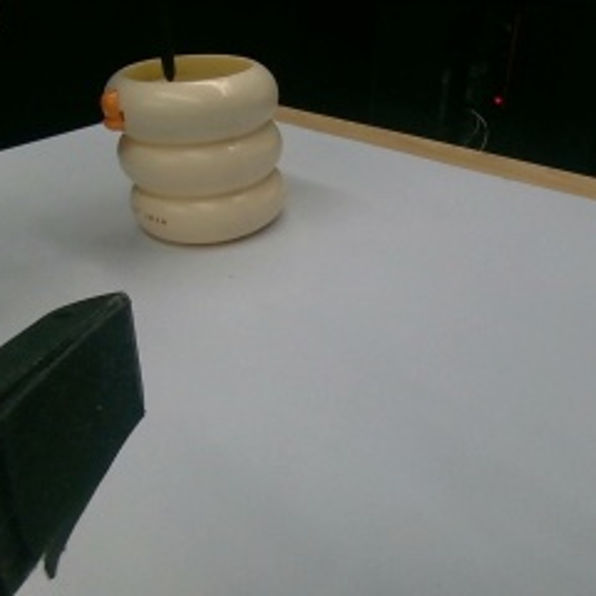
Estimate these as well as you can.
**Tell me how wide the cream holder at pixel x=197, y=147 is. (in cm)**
9.7 centimeters.

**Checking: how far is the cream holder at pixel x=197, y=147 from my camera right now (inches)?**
12.0 inches.

